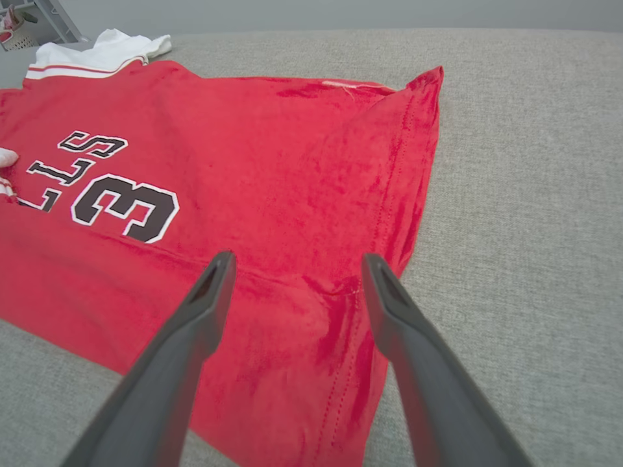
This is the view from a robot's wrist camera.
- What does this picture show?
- A red jersey with dark, white-edged lettering lies on a grey surface in front of two gripper fingers.
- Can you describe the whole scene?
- A red jersey is spread out on a grey, textured surface, with a white cloth item near its far end. Two dark gripper fingers reach in from the bottom of the view. Part of a light-coloured object with bars and some small colourful items can be seen in the top left corner.
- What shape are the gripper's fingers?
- Long and narrow, with blunt tips
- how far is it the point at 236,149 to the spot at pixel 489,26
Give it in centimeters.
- 44cm
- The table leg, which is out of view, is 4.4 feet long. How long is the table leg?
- The table leg is 4.4 feet long.
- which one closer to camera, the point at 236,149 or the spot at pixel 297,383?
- The spot at pixel 297,383
